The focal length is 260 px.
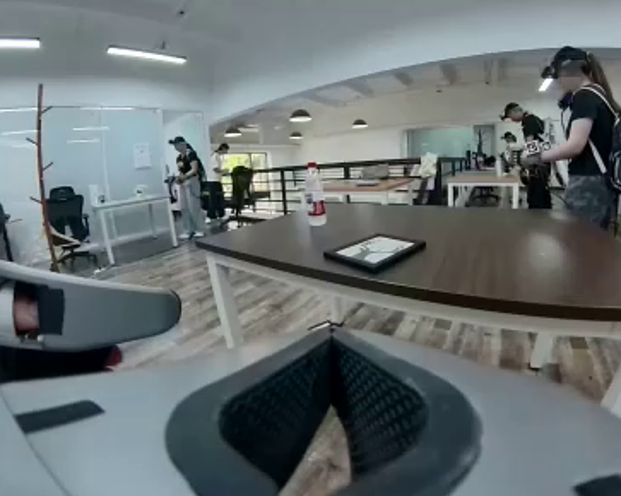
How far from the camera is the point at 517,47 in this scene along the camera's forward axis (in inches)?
68.24

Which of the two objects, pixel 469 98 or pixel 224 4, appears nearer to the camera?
pixel 224 4

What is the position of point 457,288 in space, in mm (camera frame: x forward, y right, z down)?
(396, 244, 74)

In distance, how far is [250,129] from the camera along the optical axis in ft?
16.876

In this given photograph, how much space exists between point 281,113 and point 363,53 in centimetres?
246.3

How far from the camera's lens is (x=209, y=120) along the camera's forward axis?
16.554 feet

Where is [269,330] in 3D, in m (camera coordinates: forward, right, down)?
(1.602, -0.256, 0.516)

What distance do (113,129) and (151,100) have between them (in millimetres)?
911

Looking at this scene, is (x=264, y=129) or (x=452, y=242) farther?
(x=264, y=129)

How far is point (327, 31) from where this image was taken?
2.910 meters

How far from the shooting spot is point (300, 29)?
122.08 inches

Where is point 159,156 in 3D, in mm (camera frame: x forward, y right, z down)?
(4533, -2989, -1695)

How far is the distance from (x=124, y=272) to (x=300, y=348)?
11.444ft

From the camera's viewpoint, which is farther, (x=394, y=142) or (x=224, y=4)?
(x=394, y=142)

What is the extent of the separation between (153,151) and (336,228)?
5.054 metres

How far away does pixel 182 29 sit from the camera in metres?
3.090

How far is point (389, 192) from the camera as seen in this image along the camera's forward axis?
2141 mm

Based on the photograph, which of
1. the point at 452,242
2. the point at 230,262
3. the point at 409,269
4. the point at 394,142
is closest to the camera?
the point at 409,269

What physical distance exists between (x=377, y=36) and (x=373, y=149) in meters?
2.139

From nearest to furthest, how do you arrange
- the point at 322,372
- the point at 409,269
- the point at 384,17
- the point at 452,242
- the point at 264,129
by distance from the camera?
the point at 322,372 → the point at 409,269 → the point at 452,242 → the point at 384,17 → the point at 264,129

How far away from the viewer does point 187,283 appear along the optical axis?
2.426m

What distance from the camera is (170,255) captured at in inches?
130.46

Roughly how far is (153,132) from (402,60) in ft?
15.053
